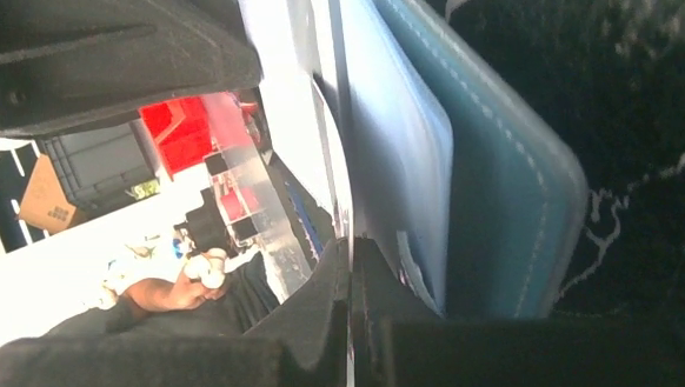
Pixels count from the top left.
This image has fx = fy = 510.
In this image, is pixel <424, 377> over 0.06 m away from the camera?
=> Nope
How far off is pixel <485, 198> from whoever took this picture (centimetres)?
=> 8.1 cm
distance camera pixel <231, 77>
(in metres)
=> 0.169 m
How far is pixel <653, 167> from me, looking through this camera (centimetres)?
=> 7.1 cm
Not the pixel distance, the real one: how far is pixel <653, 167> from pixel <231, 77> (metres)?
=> 0.132 m
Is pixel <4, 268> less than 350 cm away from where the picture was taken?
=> Yep
